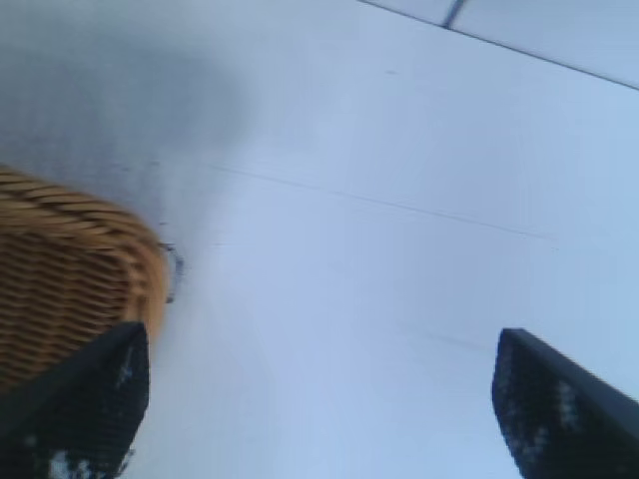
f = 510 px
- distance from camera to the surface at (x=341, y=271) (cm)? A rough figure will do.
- The surface at (x=341, y=271) sits about 29 centimetres away.
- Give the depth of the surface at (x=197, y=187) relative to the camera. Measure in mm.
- That's 295 millimetres.
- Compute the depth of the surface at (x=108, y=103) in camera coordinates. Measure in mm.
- 296 millimetres or so.
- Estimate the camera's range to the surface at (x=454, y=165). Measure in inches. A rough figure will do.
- Somewhere near 12 inches.
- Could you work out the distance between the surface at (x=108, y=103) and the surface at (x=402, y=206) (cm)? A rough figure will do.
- 18 centimetres
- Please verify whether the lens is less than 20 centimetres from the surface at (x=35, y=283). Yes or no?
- No.
